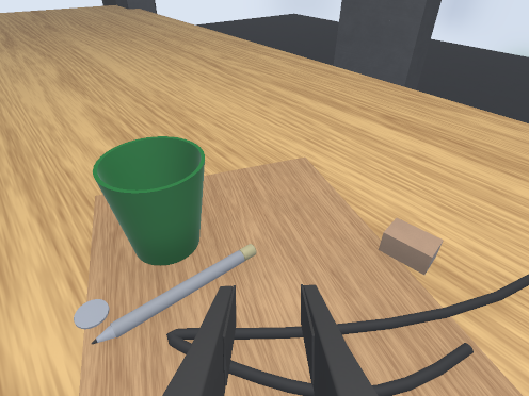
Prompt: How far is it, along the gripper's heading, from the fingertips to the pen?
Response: 10.2 cm

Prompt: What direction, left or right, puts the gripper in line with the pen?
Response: left

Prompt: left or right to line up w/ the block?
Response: right

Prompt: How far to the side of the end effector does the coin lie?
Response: left: 12.3 cm

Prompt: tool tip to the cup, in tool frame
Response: left: 7.4 cm / up: 1.1 cm / forward: 10.2 cm

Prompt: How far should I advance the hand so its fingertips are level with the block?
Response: 13.4 cm

